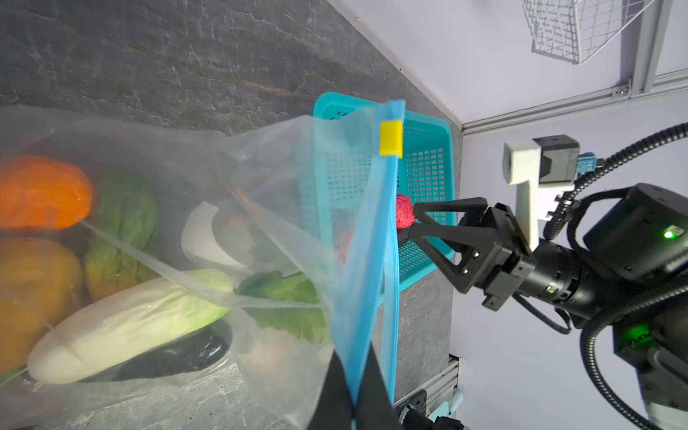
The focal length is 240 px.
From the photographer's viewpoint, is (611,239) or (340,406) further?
(611,239)

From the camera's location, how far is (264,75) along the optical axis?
33.3cm

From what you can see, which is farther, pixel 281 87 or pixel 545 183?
pixel 281 87

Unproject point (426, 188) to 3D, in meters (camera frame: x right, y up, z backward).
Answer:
(0.173, 0.048, -0.537)

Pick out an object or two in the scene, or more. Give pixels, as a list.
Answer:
- dark eggplant (178, 357)
- light-blue zipper (372, 261)
- yellow slider (391, 137)

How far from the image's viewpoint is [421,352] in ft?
2.060

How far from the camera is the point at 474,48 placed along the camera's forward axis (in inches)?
20.63

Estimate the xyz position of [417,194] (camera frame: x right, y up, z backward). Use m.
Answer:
(0.157, 0.037, -0.550)

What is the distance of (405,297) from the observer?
0.576m

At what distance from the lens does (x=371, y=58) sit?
481 millimetres

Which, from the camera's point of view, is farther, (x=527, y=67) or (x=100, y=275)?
(x=527, y=67)

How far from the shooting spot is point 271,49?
1.115 ft

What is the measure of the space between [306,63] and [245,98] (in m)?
0.121

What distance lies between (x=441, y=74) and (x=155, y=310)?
2.283 feet

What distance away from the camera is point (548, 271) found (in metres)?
0.223

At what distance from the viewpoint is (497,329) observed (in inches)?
28.24

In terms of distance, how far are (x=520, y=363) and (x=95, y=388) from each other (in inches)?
34.71

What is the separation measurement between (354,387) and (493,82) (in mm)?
757
